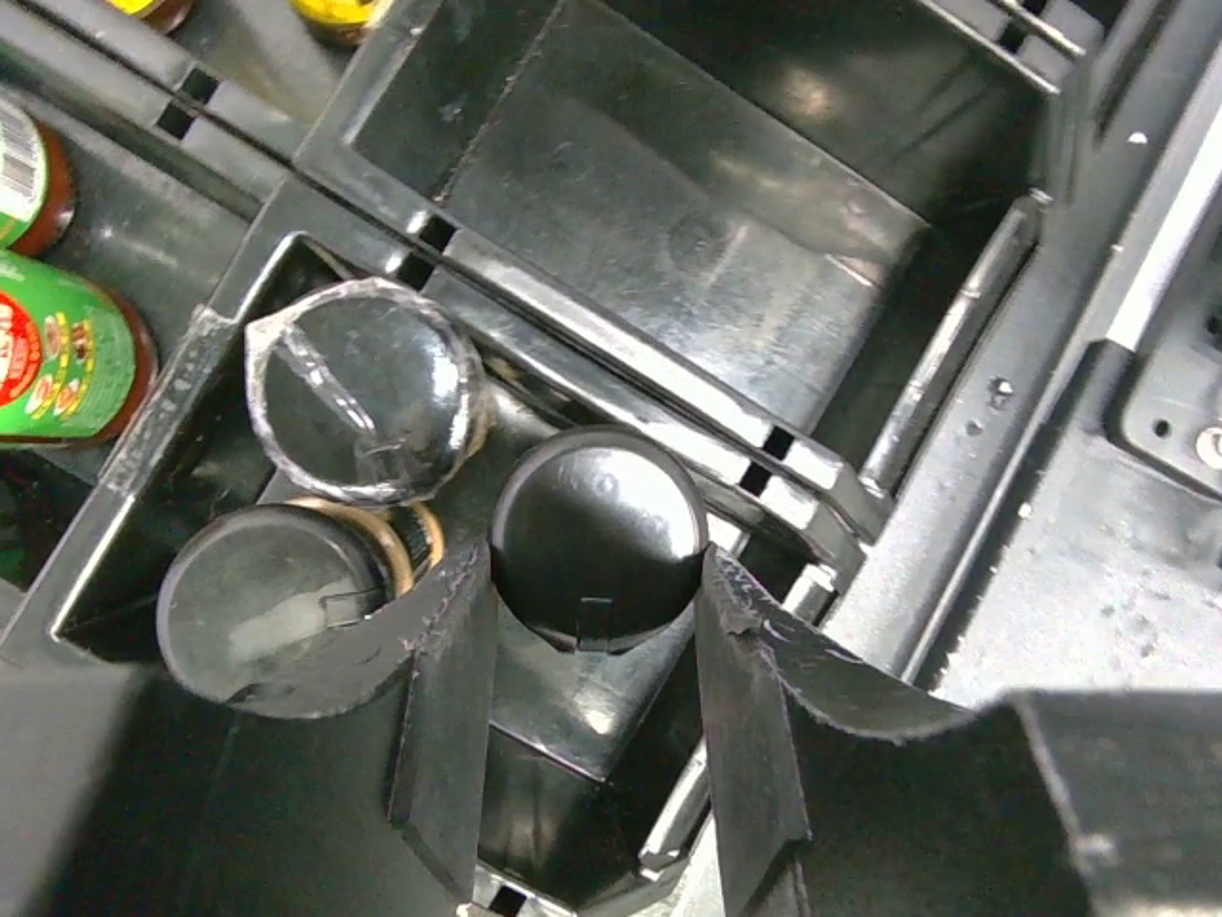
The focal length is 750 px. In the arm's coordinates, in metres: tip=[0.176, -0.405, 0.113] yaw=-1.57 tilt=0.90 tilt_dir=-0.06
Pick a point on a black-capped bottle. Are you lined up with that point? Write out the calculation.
Black-capped bottle: at (596, 524)
Spot straight below the gripper: (604, 562)
Offset right in the picture ≈ -0.002 m
Offset up in the picture ≈ 0.009 m
Picture right, in the arm's axes = (cos(yaw), sin(yaw)) = (cos(-1.57), sin(-1.57)) = (0.001, -1.000)
Picture up, in the arm's axes = (-sin(yaw), cos(yaw)) = (1.000, 0.001)
Move = offset right × picture right + offset up × picture up = -0.002 × (0.001, -1.000) + 0.009 × (1.000, 0.001) = (0.009, 0.002) m
Goal = tip + move = (0.176, -0.405) + (0.009, 0.002) = (0.185, -0.403) m
Length of the move = √(0.009² + 0.002²) = 0.009 m
Lined up (within 0.02 m)? 0.009 < 0.02, so yes
